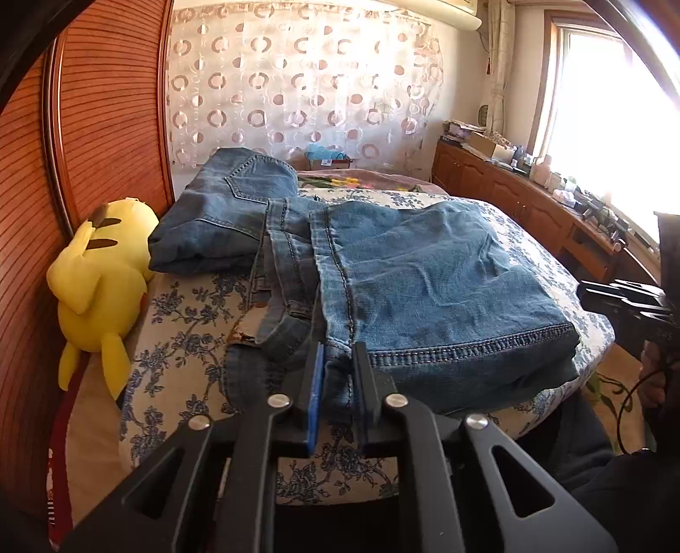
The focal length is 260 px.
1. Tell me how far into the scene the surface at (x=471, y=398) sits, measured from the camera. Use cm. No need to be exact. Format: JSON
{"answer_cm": 15}
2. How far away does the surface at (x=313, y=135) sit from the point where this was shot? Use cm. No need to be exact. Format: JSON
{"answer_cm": 185}
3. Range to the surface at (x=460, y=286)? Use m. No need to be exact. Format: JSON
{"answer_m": 0.18}
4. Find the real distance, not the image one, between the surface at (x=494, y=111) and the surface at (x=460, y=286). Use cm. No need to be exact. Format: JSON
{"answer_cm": 231}
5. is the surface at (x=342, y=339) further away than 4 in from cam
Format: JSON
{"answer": true}
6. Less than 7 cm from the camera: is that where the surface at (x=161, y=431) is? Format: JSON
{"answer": false}
